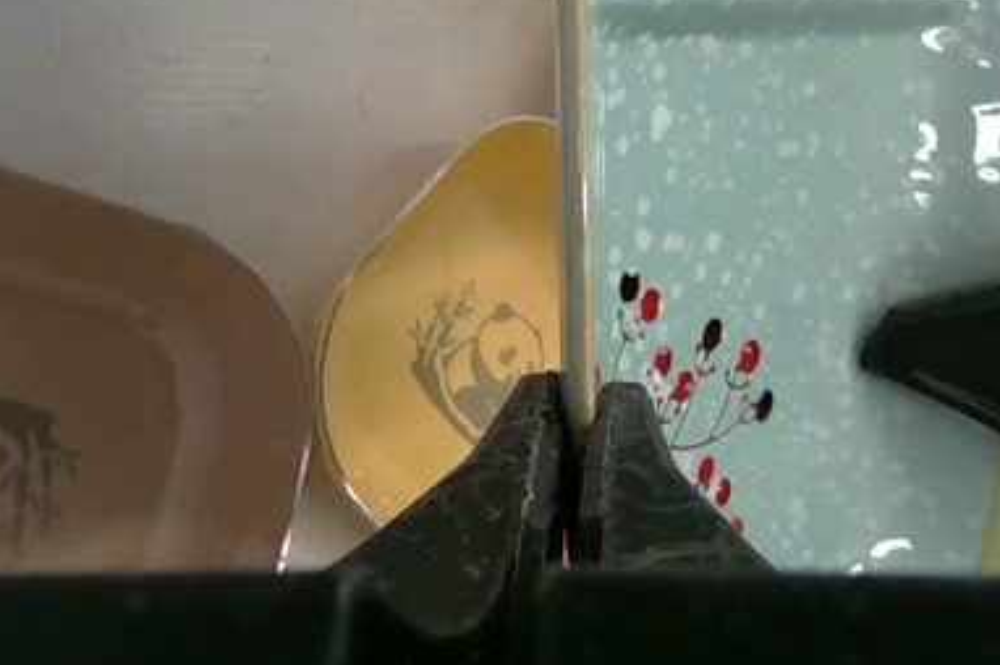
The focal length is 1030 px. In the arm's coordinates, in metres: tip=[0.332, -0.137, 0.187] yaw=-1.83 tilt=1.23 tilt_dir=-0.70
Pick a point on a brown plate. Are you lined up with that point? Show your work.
Brown plate: pixel (56, 383)
Where the gripper would land if it went straight down: (101, 411)
Gap right in the picture ≈ -0.011 m
Gap up in the picture ≈ 0.006 m
Picture right, in the arm's axes = (cos(yaw), sin(yaw)) = (cos(-1.83), sin(-1.83)) = (-0.256, -0.967)
Picture up, in the arm's axes = (-sin(yaw), cos(yaw)) = (0.967, -0.256)
Move = gap right * picture right + gap up * picture up = -0.011 * (-0.256, -0.967) + 0.006 * (0.967, -0.256) = (0.009, 0.009) m
New position = tip + move = (0.332, -0.137) + (0.009, 0.009) = (0.341, -0.128) m
Length of the move = sqrt(0.009^2 + 0.009^2) = 0.013 m
Lined up (within 0.02 m)? 0.013 < 0.02, so yes
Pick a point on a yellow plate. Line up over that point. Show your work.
Yellow plate: pixel (446, 315)
Where the gripper would land if it went straight down: (101, 411)
Gap right in the picture ≈ 0.107 m
Gap up in the picture ≈ 0.034 m
Picture right, in the arm's axes = (cos(yaw), sin(yaw)) = (cos(-1.83), sin(-1.83)) = (-0.256, -0.967)
Picture up, in the arm's axes = (-sin(yaw), cos(yaw)) = (0.967, -0.256)
Move = gap right * picture right + gap up * picture up = 0.107 * (-0.256, -0.967) + 0.034 * (0.967, -0.256) = (0.005, -0.112) m
New position = tip + move = (0.332, -0.137) + (0.005, -0.112) = (0.337, -0.249) m
Length of the move = sqrt(0.005^2 + (-0.112)^2) = 0.112 m
Lined up before the move (within 0.02 m)? 0.112 >= 0.02, so no
